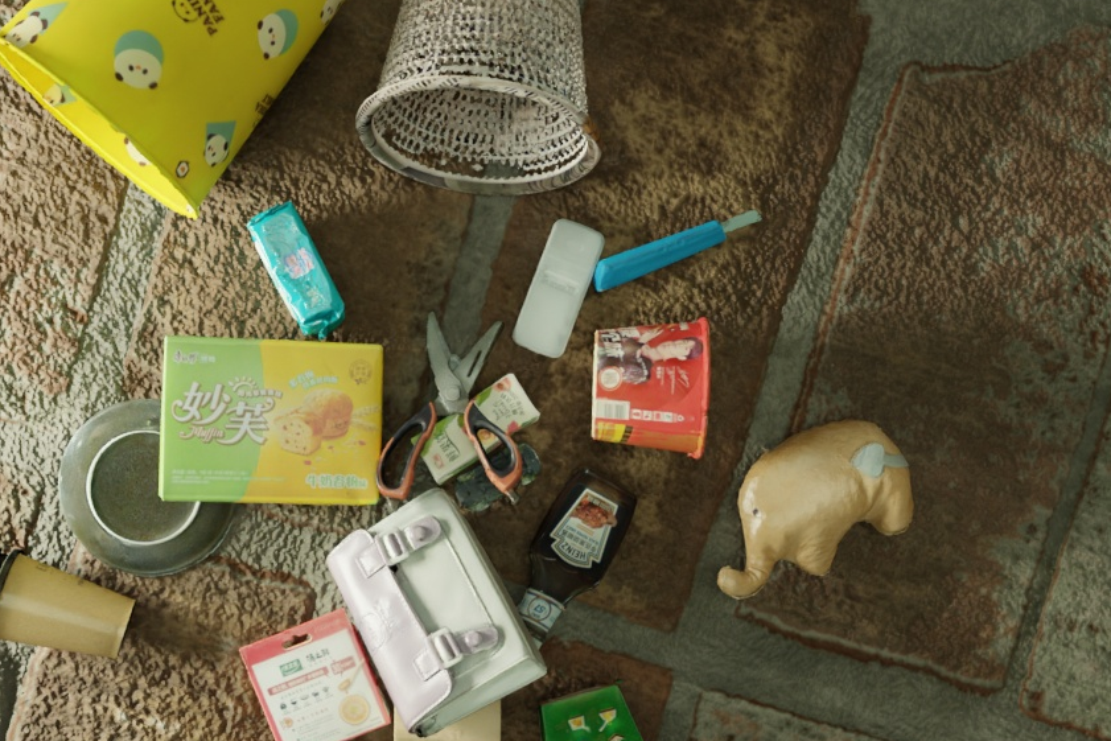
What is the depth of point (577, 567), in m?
1.19
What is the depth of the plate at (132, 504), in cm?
120.3
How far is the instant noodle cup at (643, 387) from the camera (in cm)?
118.0
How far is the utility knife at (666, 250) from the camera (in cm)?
122.5
